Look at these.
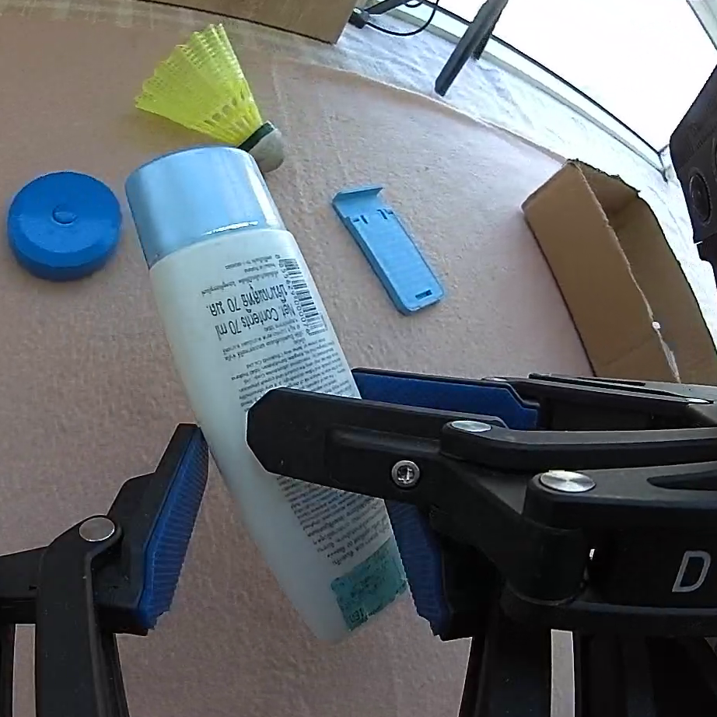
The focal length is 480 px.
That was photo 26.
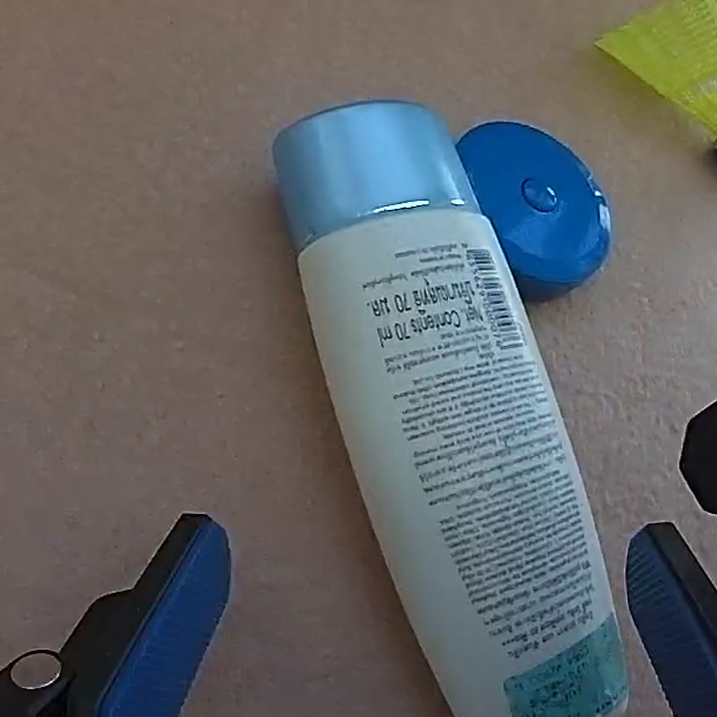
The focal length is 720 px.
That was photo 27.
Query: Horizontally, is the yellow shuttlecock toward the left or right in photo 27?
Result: right
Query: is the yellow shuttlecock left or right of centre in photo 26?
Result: left
